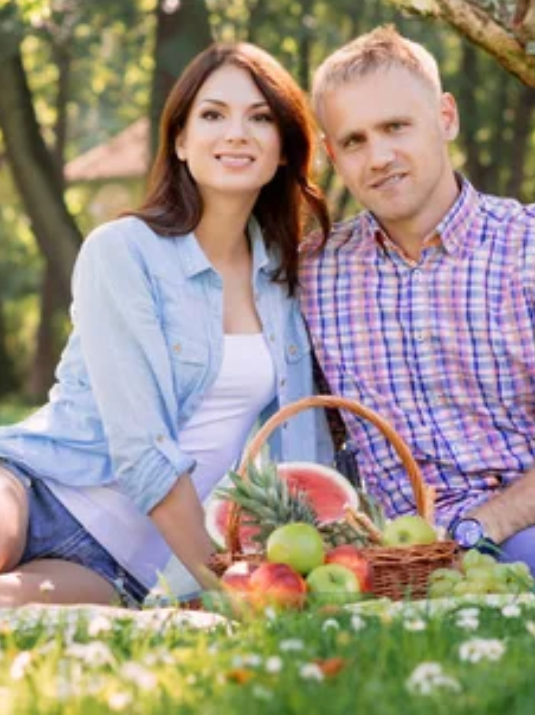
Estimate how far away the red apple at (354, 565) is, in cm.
390.2
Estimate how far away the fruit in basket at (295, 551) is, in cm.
386.5
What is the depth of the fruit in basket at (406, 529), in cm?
404.3
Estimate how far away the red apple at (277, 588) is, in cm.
371.7
